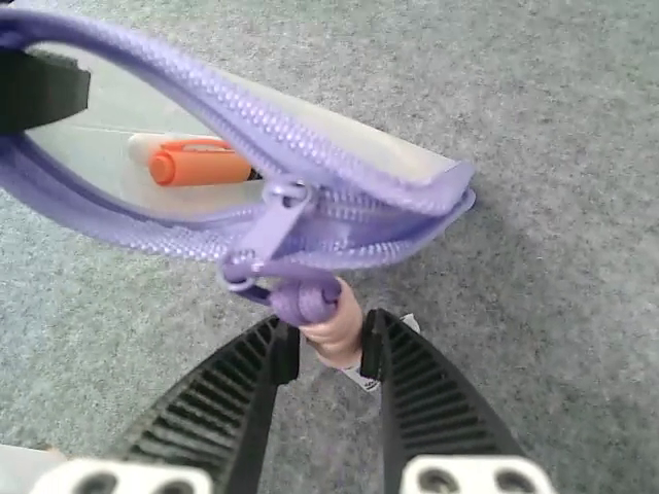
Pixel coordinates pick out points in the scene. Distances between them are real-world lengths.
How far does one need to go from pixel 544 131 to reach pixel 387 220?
0.22 metres

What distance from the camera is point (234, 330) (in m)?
0.26

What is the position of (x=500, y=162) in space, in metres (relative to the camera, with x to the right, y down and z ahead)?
(0.096, -0.051, 0.276)

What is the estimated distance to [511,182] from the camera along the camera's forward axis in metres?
0.27

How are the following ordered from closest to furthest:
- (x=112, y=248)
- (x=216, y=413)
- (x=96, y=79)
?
(x=216, y=413) < (x=112, y=248) < (x=96, y=79)

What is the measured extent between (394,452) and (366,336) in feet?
0.14

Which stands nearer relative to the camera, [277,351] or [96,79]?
[277,351]

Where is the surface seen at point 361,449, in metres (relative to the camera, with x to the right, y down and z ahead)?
(0.010, 0.093, 0.215)

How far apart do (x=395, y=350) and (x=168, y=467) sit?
2.34 inches

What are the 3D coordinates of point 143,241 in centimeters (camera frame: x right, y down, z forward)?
(-4.4, -0.1, 10.4)

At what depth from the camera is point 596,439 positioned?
198 millimetres

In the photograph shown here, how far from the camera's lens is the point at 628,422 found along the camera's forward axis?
0.652ft

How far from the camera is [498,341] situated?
226 mm

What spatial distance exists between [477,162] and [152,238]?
8.70 inches

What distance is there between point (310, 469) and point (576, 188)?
0.20 meters

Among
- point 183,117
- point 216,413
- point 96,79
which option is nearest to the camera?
point 216,413

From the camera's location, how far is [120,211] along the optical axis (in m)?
0.11

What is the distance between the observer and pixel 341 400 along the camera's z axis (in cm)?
22.8

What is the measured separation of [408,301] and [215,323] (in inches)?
4.28

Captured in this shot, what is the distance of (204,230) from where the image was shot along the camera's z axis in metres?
0.10

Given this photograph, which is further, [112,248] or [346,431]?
[112,248]

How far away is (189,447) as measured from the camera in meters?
0.08

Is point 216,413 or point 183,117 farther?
point 183,117
